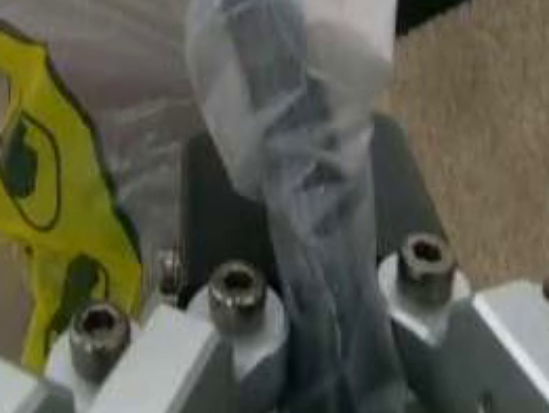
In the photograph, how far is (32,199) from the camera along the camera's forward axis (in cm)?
14.1

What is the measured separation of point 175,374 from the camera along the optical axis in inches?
2.96

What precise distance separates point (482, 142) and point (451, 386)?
1.471ft

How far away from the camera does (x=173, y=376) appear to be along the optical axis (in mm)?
75

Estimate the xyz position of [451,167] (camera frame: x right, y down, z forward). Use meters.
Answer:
(0.128, -0.023, 0.518)

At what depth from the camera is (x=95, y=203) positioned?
0.457ft

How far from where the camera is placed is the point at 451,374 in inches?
3.53

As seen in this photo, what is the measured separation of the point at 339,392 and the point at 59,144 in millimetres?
74

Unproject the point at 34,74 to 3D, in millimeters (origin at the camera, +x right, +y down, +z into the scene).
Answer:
(-50, -20, 135)

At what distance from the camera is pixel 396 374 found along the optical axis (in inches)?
3.72

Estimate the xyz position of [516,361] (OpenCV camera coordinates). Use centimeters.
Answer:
(2.5, 1.2, 7.8)

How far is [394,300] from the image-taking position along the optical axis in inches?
3.73

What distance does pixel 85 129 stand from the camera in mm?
136

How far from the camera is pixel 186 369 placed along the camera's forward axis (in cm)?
7.5
